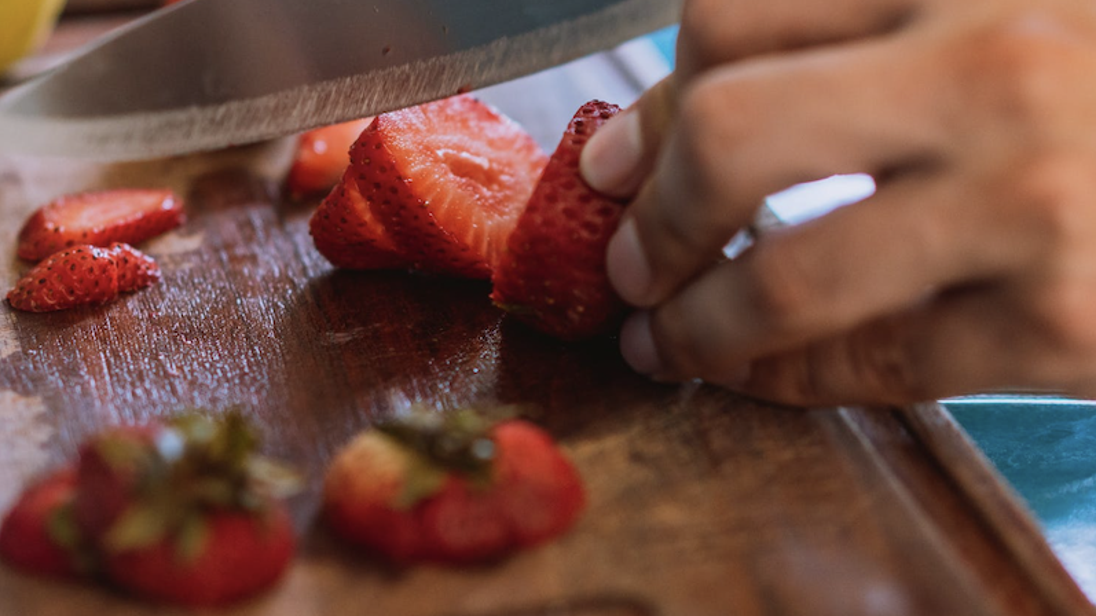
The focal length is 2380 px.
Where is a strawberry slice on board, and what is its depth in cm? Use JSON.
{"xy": [450, 490], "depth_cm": 40.5}
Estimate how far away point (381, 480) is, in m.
0.41
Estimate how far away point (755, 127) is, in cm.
39.7
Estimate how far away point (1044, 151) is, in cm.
38.8
